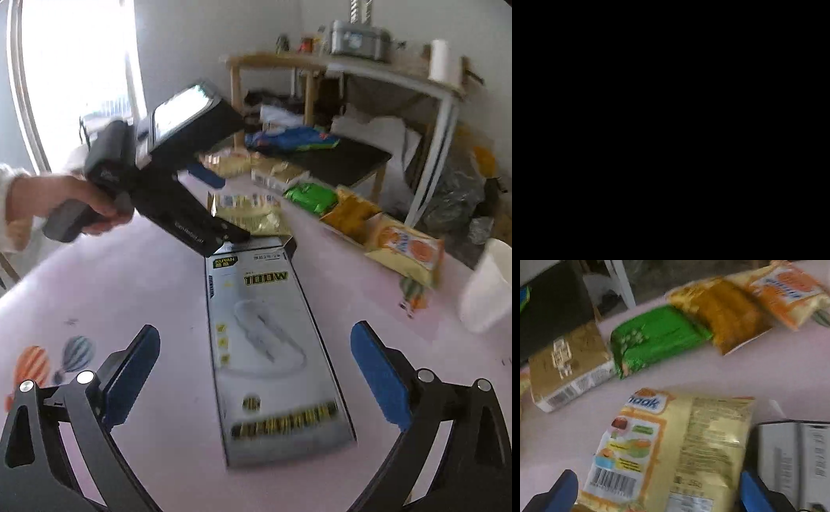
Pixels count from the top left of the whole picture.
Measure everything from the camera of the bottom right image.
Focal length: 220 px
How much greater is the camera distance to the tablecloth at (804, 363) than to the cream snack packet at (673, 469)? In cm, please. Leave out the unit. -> 4.4
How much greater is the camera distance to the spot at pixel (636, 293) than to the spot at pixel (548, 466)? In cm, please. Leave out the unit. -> 94.8
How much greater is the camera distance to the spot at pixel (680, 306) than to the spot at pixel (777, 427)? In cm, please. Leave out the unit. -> 7.4
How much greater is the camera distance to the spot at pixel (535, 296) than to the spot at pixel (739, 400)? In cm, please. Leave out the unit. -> 30.4
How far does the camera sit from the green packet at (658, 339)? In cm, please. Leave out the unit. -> 17.3
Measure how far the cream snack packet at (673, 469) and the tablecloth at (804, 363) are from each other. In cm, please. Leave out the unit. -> 13.2
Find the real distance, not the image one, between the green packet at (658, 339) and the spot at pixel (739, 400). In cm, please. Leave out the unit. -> 7.8
